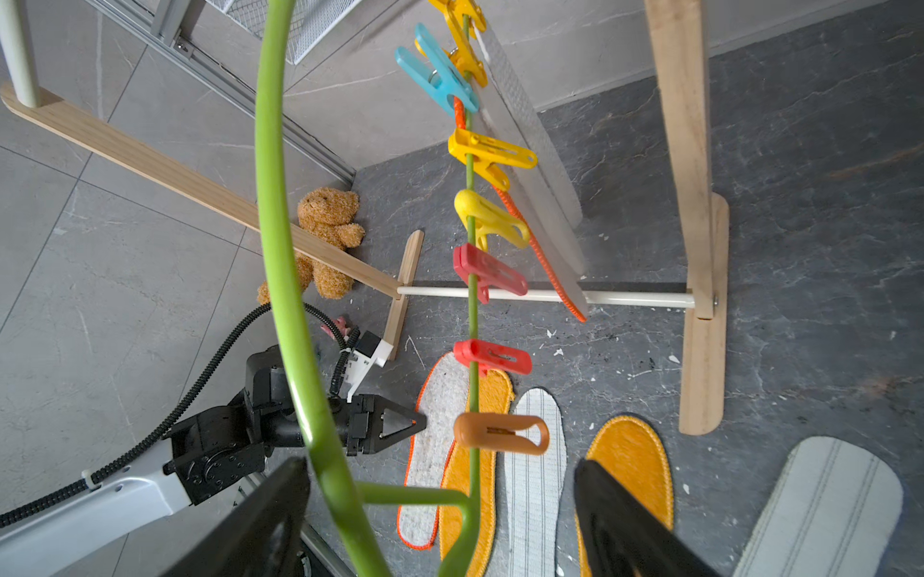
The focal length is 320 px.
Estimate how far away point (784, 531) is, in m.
0.240
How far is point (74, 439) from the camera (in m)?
0.546
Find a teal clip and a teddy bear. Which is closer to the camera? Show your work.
Teal clip: pixel (444, 82), depth ~ 19.4 cm
Teddy bear: pixel (328, 207), depth ~ 72.9 cm
Comparison: 19.4 < 72.9
Closer to the camera: teal clip
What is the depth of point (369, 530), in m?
0.083
